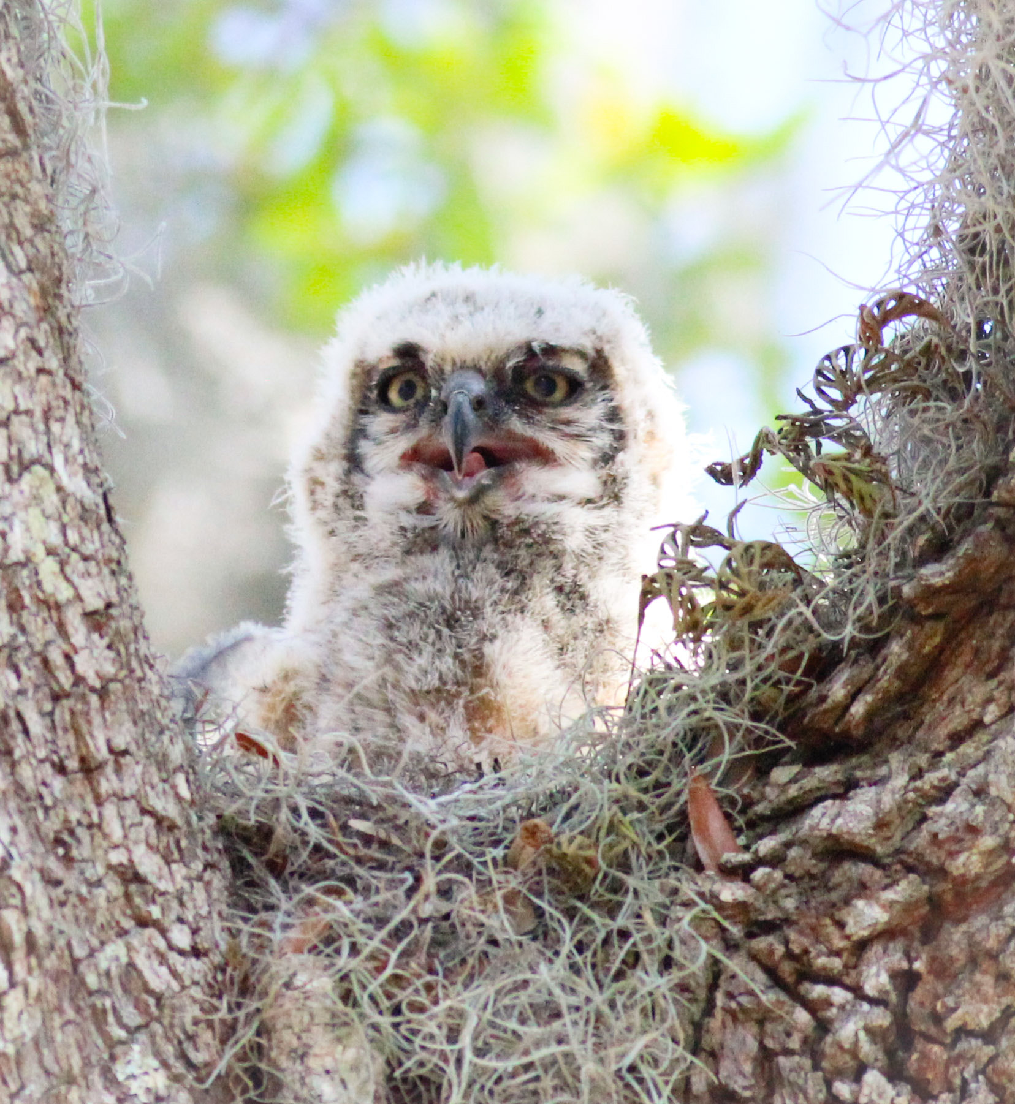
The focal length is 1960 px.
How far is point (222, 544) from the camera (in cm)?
72.9
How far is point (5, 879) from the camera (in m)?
0.37
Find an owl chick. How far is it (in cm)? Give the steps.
Position in the image: (462, 521)
Endpoints: (338, 751), (585, 283)
Apparent size = sqrt((585 - 338)**2 + (751 - 283)**2) = 529 px
Actual size ~ 16.0 cm
Distance from the camera = focal length * actual size / apparent size = 1960 * 16.0 / 529 = 59.3 cm
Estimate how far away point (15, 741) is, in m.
0.38
